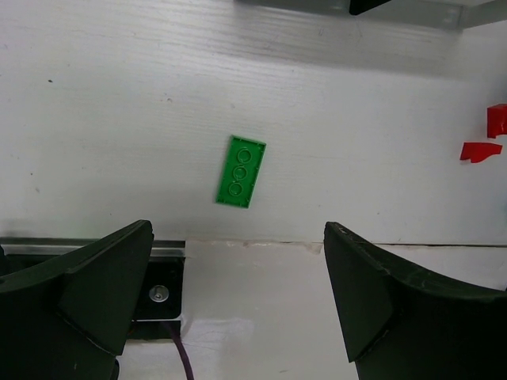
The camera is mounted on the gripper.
forward fingertip travel left to the green lego at pixel <245, 153>: 12.6 centimeters.
fingertip-to-green lego at pixel <245, 153> lateral offset: Right 0.3 centimeters.
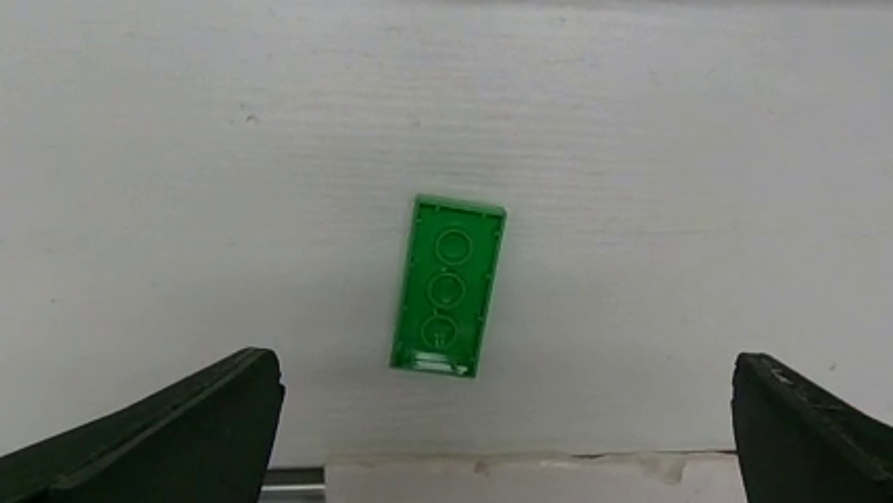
forward fingertip travel left to the green brick at pixel <455, 236>: 11.3 centimeters.
fingertip-to-green brick at pixel <455, 236> lateral offset: Left 2.2 centimeters.
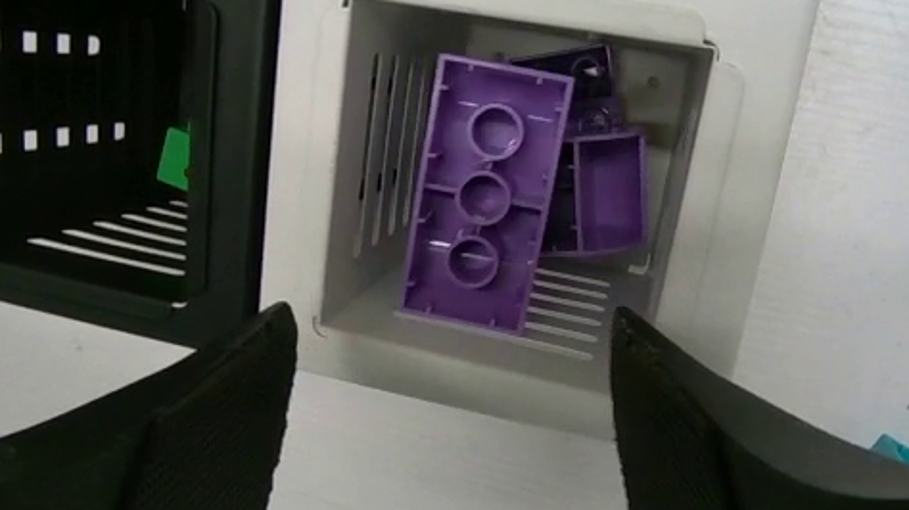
forward fingertip travel left to the purple lego at pixel <495, 129>: 5.1 centimeters.
fingertip-to-purple lego at pixel <495, 129> lateral offset: Right 0.9 centimeters.
